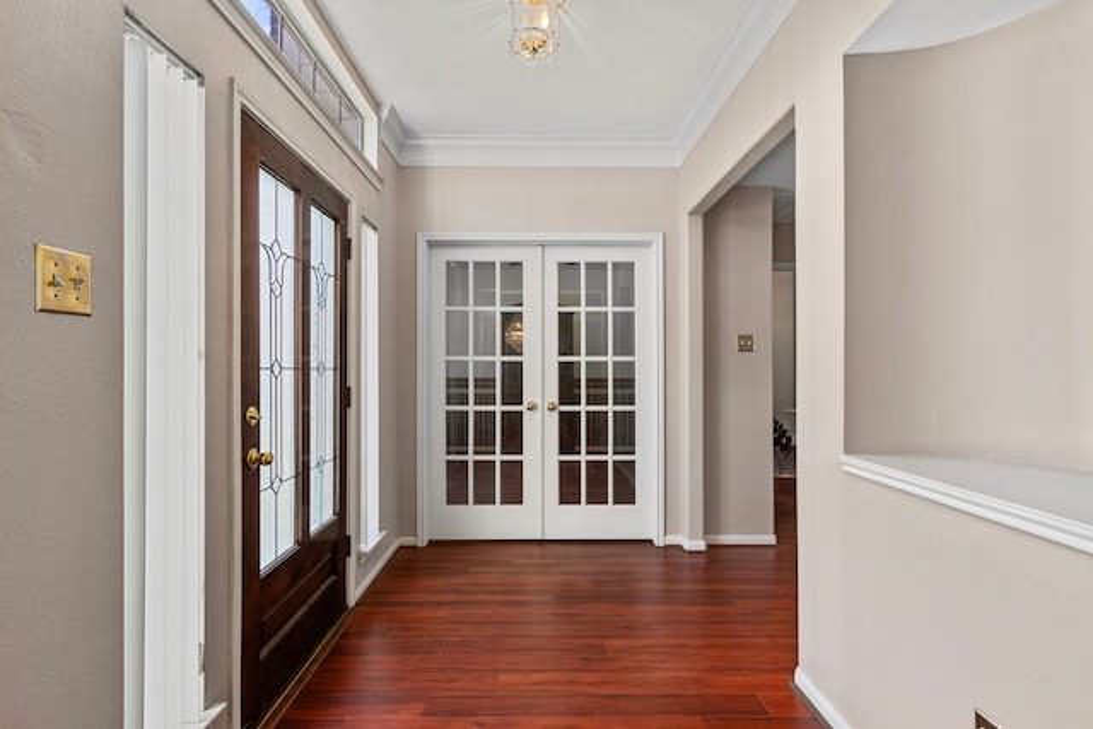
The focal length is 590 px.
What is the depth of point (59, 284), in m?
1.088
